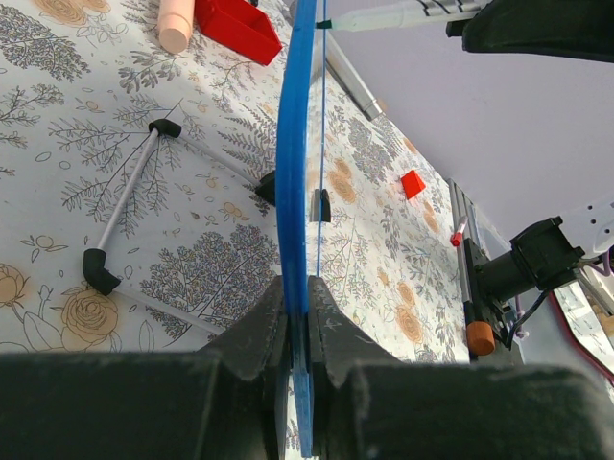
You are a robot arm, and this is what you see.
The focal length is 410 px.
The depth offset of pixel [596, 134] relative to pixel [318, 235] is 39.0 cm.
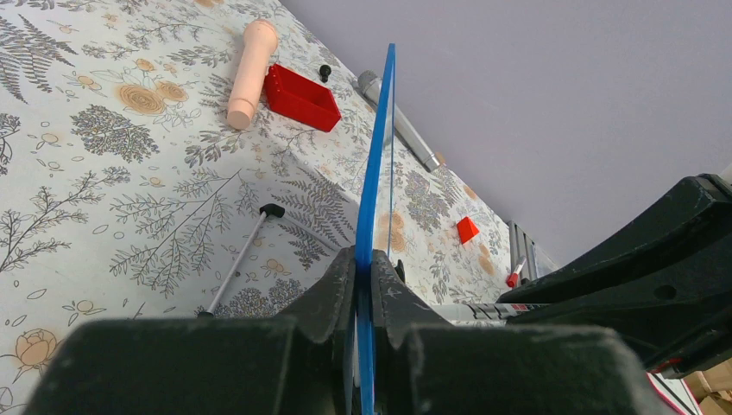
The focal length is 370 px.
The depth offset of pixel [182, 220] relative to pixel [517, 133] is -47.2 cm.
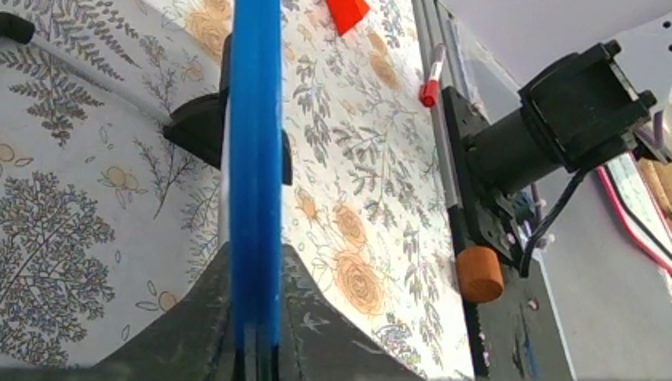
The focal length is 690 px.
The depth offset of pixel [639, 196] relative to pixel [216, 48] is 70.6 cm.
